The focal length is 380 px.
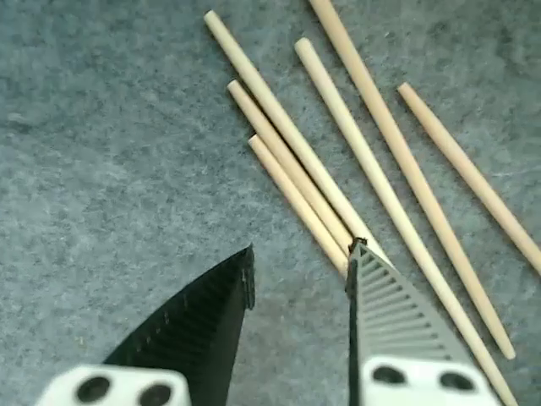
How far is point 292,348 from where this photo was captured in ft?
0.548

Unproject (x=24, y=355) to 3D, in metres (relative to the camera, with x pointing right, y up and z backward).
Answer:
(-0.107, -0.065, -0.165)

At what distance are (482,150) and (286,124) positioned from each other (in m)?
0.076

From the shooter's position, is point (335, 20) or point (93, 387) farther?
point (335, 20)

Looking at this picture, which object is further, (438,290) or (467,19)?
(438,290)

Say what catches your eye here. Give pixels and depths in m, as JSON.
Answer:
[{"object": "loose chopsticks", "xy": [292, 139], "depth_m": 0.142}]

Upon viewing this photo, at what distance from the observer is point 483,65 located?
14.1cm

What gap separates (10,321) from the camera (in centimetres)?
16.1

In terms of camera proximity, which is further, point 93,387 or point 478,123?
point 478,123

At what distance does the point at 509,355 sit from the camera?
6.53 inches

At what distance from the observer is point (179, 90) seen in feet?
0.460

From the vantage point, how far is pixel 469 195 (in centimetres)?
15.2

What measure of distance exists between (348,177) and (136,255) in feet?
0.296

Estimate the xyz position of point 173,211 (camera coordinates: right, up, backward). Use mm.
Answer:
(-38, -3, -151)

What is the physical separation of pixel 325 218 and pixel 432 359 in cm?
7.7

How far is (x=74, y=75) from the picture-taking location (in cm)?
13.8

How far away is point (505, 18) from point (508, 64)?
1.6 centimetres

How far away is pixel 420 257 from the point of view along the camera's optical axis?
0.154m
